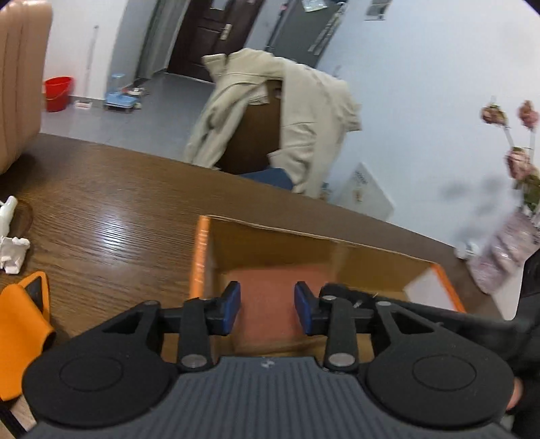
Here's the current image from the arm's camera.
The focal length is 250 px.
* **pixel of the beige jacket:** (297, 114)
* **camera-to-point (84, 274) distance:** 7.3 inches
